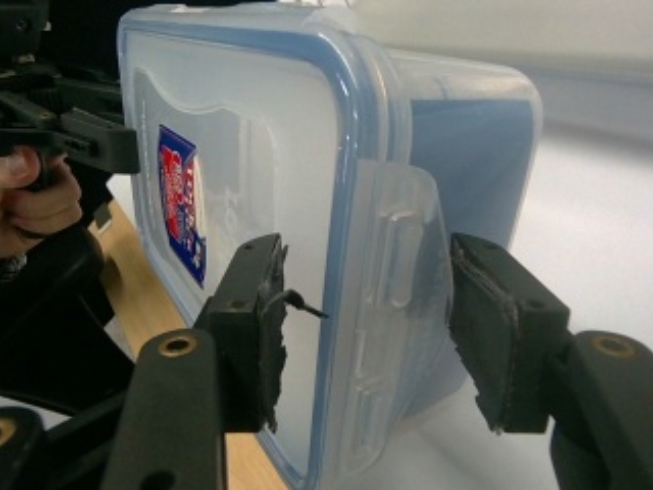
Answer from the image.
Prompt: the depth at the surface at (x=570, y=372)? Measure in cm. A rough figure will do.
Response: about 7 cm

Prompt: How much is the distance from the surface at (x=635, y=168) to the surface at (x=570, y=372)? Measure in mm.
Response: about 165 mm

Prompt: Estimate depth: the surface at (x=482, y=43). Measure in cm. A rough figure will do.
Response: about 27 cm

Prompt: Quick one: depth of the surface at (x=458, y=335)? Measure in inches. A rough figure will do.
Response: about 4 in

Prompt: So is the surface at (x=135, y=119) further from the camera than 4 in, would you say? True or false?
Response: true

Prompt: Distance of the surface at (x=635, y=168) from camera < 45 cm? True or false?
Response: true

